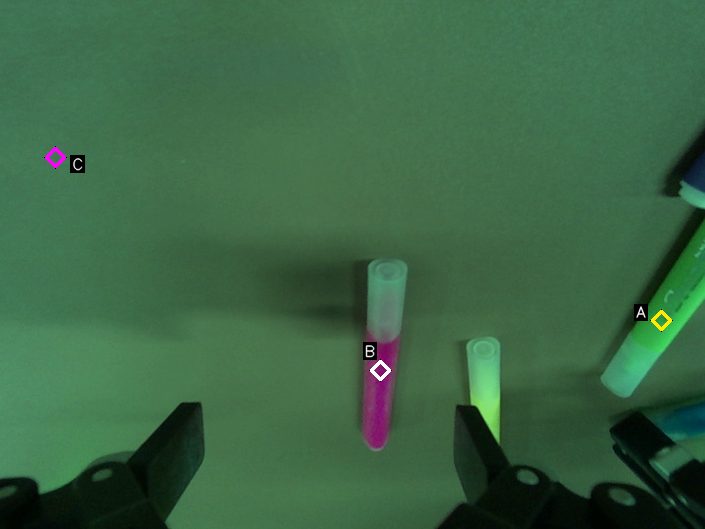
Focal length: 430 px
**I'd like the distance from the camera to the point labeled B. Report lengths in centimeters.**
20.1 centimeters

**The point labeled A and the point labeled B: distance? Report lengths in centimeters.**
12.7 centimeters

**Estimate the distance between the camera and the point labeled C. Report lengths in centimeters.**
14.2 centimeters

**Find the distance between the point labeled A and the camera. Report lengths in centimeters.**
18.7 centimeters

